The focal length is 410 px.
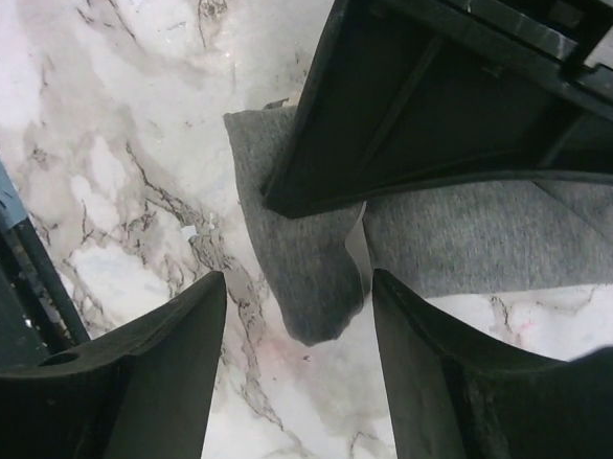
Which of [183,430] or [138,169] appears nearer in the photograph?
[183,430]

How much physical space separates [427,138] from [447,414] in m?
0.065

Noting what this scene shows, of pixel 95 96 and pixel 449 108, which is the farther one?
pixel 95 96

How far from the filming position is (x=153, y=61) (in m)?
0.158

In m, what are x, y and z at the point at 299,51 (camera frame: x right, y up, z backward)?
(-0.002, 0.065, -0.150)

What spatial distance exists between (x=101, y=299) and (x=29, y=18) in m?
0.124

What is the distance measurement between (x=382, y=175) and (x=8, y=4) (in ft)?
0.521

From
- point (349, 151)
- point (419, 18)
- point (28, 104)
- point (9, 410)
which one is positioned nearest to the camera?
point (9, 410)

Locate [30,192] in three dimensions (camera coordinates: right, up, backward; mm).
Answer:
(-124, 17, -185)

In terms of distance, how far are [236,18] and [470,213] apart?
0.111 metres

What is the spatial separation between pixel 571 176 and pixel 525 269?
0.062m

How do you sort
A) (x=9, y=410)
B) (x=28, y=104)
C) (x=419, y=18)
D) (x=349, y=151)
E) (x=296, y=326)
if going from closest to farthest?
(x=9, y=410)
(x=419, y=18)
(x=349, y=151)
(x=296, y=326)
(x=28, y=104)

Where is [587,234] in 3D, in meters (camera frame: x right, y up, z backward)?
(0.105, -0.002, -0.150)

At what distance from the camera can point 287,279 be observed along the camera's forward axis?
0.144m

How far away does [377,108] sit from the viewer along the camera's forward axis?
0.325 feet

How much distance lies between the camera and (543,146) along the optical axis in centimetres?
9.6

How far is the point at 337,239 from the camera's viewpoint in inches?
5.63

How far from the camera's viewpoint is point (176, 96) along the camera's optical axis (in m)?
0.161

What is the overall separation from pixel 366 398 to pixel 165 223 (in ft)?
0.419

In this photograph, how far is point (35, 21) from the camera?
0.519ft

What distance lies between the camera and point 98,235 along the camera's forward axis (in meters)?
0.188

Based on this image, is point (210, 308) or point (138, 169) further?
point (138, 169)

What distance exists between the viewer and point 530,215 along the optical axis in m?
0.147
